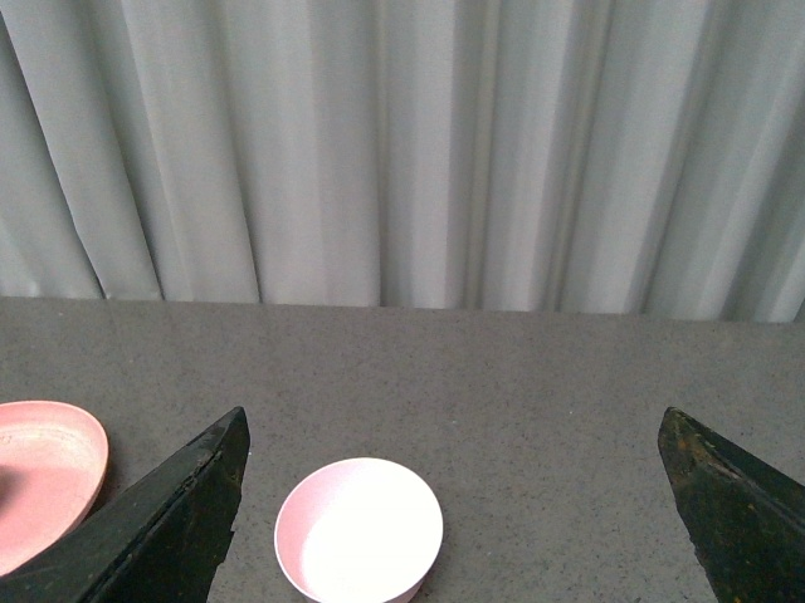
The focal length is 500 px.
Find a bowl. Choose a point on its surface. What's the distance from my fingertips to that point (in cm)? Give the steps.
Where the fingertips would meet: at (442, 420), depth ≈ 10.0 cm
Bowl: at (359, 529), depth ≈ 41.1 cm
Ahead = object depth - fingertip depth = 41.1 - 10.0 = 31.1 cm
Right of the fingertips ≈ -4.4 cm
Down from the fingertips ≈ 16.1 cm
Distance = √(ahead² + right² + down²) = √(31.1² + (-4.4)² + 16.1²) = 35.3 cm
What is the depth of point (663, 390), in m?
0.56
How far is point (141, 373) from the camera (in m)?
0.59
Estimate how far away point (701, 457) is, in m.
0.09
